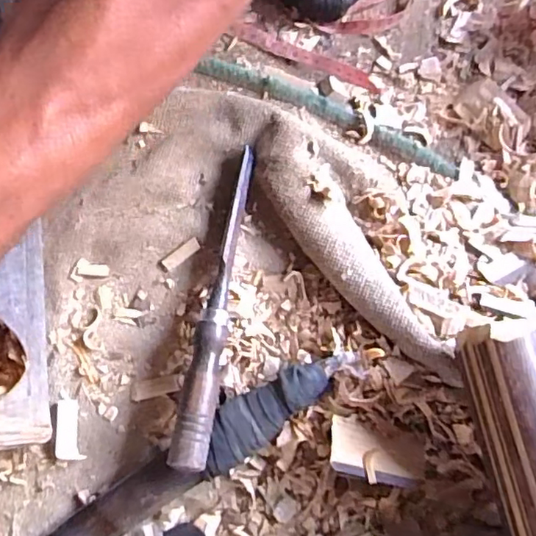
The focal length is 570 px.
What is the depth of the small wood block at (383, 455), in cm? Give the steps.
Endpoints: (330, 443), (424, 468)
Real size ≈ 6.3 cm
Apparent size = sqrt((424 - 330)^2 + (468 - 443)^2) = 97 px
Distance = focal length * real size / apparent size = 570 * 6.3 / 97 = 37.0 cm
